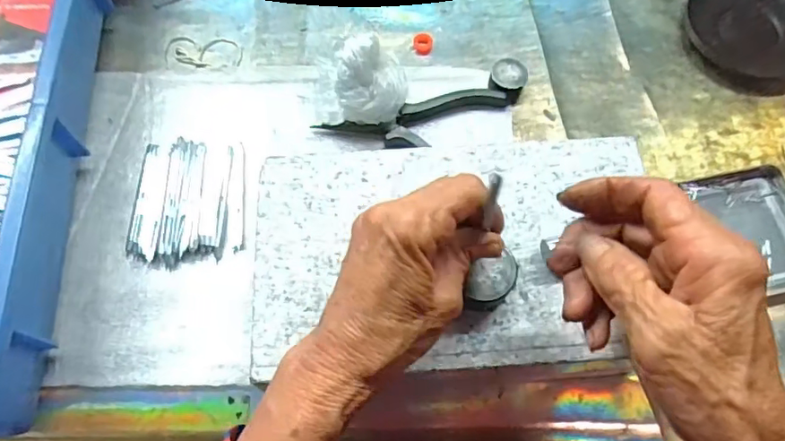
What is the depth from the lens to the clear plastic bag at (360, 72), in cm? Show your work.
Opposite edges: (315, 82), (408, 83)
Physical span parallel to the image plane ≈ 7.2 cm
Span in pixels = √((408 - 315)² + (83 - 82)²) = 93 px
Focal length ≈ 540 px
Distance from the camera = focal length · physical span / span in pixels = 540 · 7.2 / 93 = 41.8 cm
